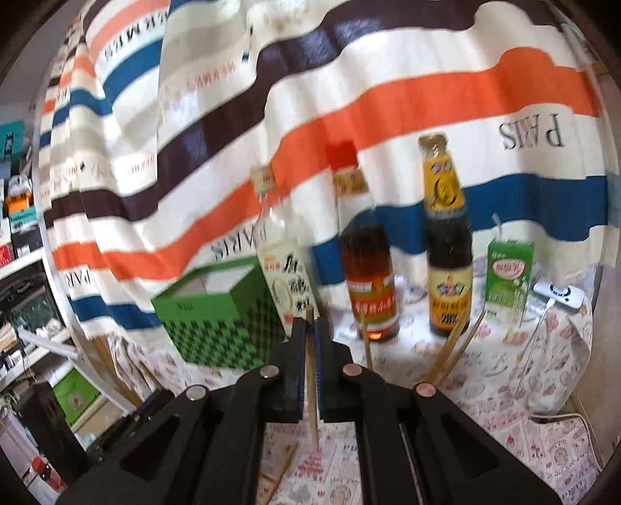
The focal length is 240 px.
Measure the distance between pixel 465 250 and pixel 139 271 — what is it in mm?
523

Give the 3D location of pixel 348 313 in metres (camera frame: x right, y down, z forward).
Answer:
(0.066, 0.086, 0.390)

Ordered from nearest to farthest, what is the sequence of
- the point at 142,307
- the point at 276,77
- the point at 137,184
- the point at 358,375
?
1. the point at 358,375
2. the point at 276,77
3. the point at 137,184
4. the point at 142,307

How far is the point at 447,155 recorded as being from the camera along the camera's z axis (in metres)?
0.200

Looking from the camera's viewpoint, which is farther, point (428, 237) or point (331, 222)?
point (331, 222)

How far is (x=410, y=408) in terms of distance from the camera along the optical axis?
0.062 meters

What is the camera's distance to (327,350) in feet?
0.305

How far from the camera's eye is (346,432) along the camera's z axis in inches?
12.31

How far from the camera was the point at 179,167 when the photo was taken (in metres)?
0.285

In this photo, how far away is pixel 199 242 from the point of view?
0.377 m

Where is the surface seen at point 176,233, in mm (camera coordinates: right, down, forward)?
(-214, -46, 340)

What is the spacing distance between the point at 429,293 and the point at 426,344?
2.66 inches

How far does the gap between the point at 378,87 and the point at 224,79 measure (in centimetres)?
23.0

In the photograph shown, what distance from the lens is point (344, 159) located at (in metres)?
0.242

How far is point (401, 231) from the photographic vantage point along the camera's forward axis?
27.7 cm

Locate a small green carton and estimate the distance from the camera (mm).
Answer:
[509,276], 220 mm

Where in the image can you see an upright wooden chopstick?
(311, 388)

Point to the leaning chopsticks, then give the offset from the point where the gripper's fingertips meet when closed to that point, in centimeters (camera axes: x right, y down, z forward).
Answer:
(447,352), offset (16.5, 7.2, 10.7)

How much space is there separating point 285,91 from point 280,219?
165mm
